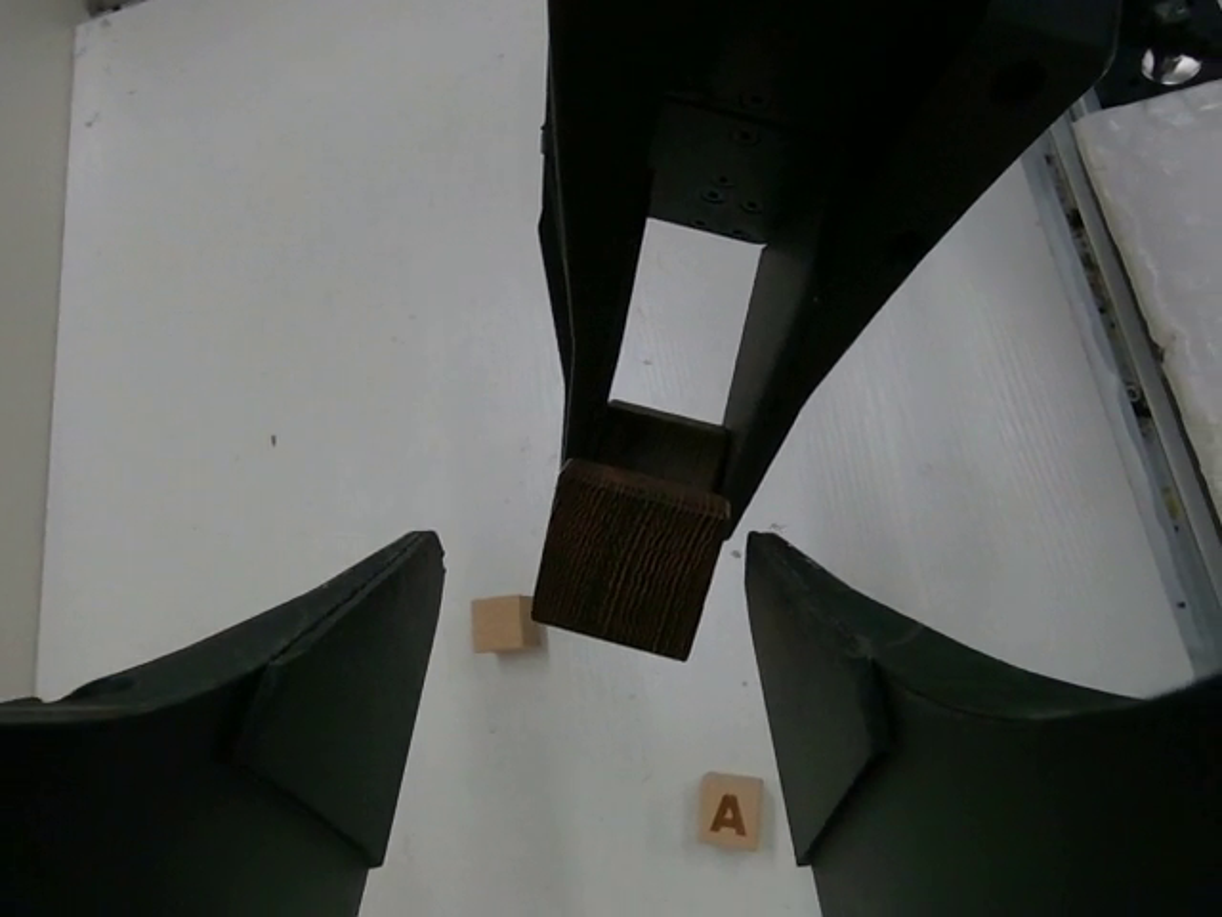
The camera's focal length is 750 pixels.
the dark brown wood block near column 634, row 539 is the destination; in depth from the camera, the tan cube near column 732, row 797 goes closer
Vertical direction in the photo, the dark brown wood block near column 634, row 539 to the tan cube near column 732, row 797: down.
